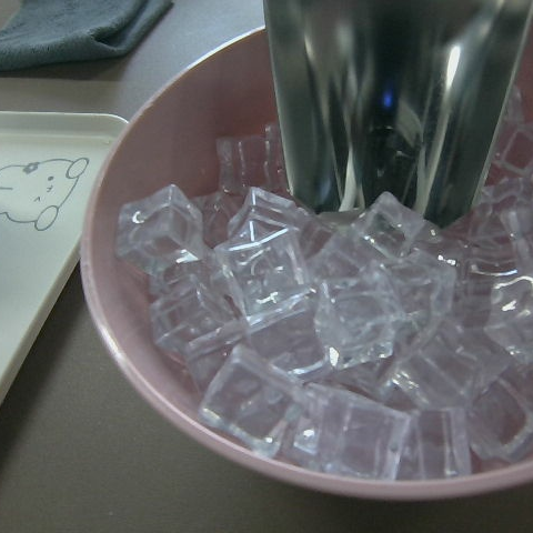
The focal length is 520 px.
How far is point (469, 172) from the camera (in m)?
0.19
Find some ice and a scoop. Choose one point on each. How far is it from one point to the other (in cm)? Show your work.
Ice: pixel (160, 227), depth: about 18.5 cm
Scoop: pixel (392, 89), depth: about 17.0 cm
Gap across the image: about 9.2 cm
Depth gap = 18.5 - 17.0 = 1.5 cm
Straight-line distance = sqrt(gap across the image^2 + depth gap^2) = sqrt(9.2^2 + 1.5^2) = 9.3 cm
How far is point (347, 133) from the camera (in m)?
0.18
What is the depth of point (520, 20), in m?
0.16
